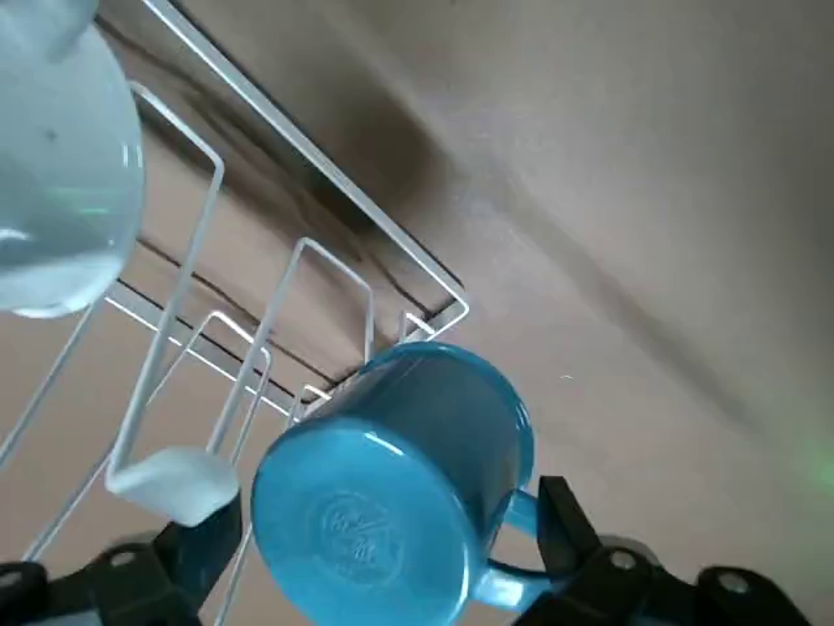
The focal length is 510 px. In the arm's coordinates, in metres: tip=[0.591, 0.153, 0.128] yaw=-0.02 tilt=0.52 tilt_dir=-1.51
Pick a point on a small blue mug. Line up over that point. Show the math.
Small blue mug: pixel (391, 489)
Where the gripper would land: (392, 484)
Error right in the image ≈ 0.001 m
Error up in the image ≈ 0.027 m
Image right, in the arm's axes = (cos(yaw), sin(yaw)) = (cos(-0.02), sin(-0.02)) = (1.000, -0.020)
Image up, in the arm's axes = (-sin(yaw), cos(yaw)) = (0.020, 1.000)
Move = error right × image right + error up × image up = 0.001 × (1.000, -0.020) + 0.027 × (0.020, 1.000) = (0.002, 0.027) m
Target = tip + move = (0.591, 0.153) + (0.002, 0.027) = (0.593, 0.180) m
Distance to move = √(0.002² + 0.027²) = 0.027 m
Lined up before moving (within 0.02 m)? 0.027 ≥ 0.02, so no
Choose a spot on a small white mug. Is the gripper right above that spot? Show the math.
Small white mug: pixel (57, 183)
Where the gripper would land: (392, 484)
Error right in the image ≈ -0.059 m
Error up in the image ≈ 0.099 m
Image right, in the arm's axes = (cos(yaw), sin(yaw)) = (cos(-0.02), sin(-0.02)) = (1.000, -0.020)
Image up, in the arm's axes = (-sin(yaw), cos(yaw)) = (0.020, 1.000)
Move = error right × image right + error up × image up = -0.059 × (1.000, -0.020) + 0.099 × (0.020, 1.000) = (-0.057, 0.100) m
Target = tip + move = (0.591, 0.153) + (-0.057, 0.100) = (0.534, 0.253) m
Distance to move = √((-0.057)² + 0.100²) = 0.115 m
Lined up (within 0.02 m)? 0.115 ≥ 0.02, so no
